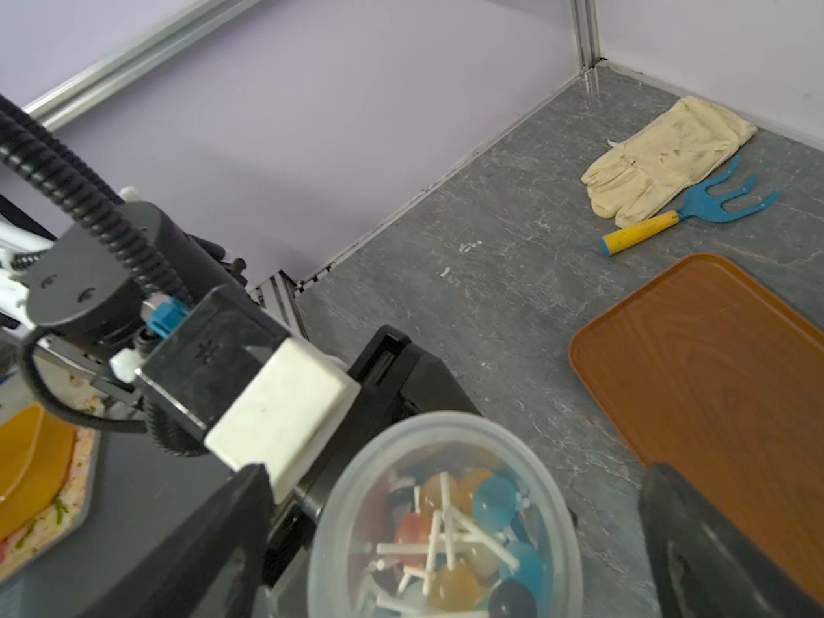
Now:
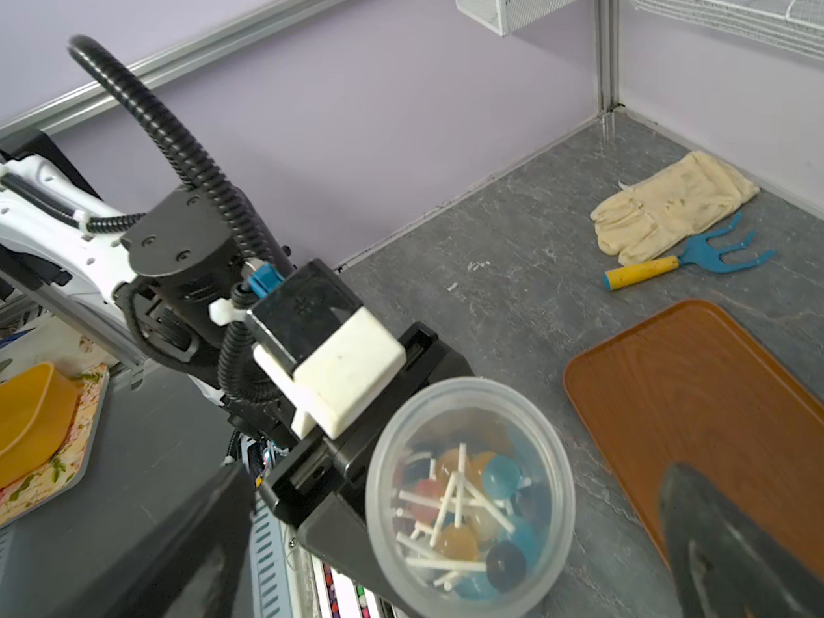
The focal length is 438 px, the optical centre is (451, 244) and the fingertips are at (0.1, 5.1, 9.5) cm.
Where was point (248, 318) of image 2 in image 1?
[141, 377]
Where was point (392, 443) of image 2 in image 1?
[345, 501]
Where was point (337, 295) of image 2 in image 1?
[253, 329]
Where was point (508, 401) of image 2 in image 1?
[478, 432]
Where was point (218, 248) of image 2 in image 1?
[124, 282]
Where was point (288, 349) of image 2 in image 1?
[193, 412]
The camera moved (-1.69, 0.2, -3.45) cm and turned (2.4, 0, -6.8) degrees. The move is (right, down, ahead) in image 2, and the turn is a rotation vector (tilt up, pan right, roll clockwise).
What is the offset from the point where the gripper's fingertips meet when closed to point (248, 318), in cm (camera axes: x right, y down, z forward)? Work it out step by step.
Same point in image 1: (141, 377)
Lens distortion: small
Without the rotation = (141, 377) rotated by (-2.4, 0, 6.8) degrees = (122, 359)
Shift in x = 122 - 248 = -126 px
Pixels from centre = 122 - 451 = -329 px
Depth = (focal length * move right - pixels from centre * move ahead) / shift = (438 * (-1.69) - (-329) * (-3.45)) / (-126) = (-740.22 - 1135.05) / (-126) = -1875.27 / (-126) = 14.9 cm
Right of the camera: about -7.0 cm
Down from the camera: about 2.3 cm
Offset = (right, down, depth) - fingertips = (-7.0, 2.3, 14.9) - (0.1, 5.1, 9.5) = (-7.1, -2.8, 5.4) cm
Is that point where the fingertips would close? no
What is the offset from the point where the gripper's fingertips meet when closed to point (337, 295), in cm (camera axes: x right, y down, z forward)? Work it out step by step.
Same point in image 1: (253, 329)
Lens distortion: small
Without the rotation = (253, 329) rotated by (-2.4, 0, 6.8) degrees = (242, 324)
Shift in x = 242 - 337 = -95 px
Pixels from centre = 242 - 451 = -209 px
Depth = (focal length * move right - pixels from centre * move ahead) / shift = (438 * (-1.69) - (-209) * (-3.45)) / (-95) = (-740.22 - 721.05) / (-95) = -1461.27 / (-95) = 15.4 cm
Right of the camera = (x - centre x) * depth / focal length = (337 - 451) * 15.4 / 438 = -4.0 cm
Down from the camera = (y - centre y) * depth / focal length = (295 - 244) * 15.4 / 438 = 1.8 cm
Offset = (right, down, depth) - fingertips = (-4.0, 1.8, 15.4) - (0.1, 5.1, 9.5) = (-4.1, -3.3, 5.9) cm
Is that point where the fingertips would close? no
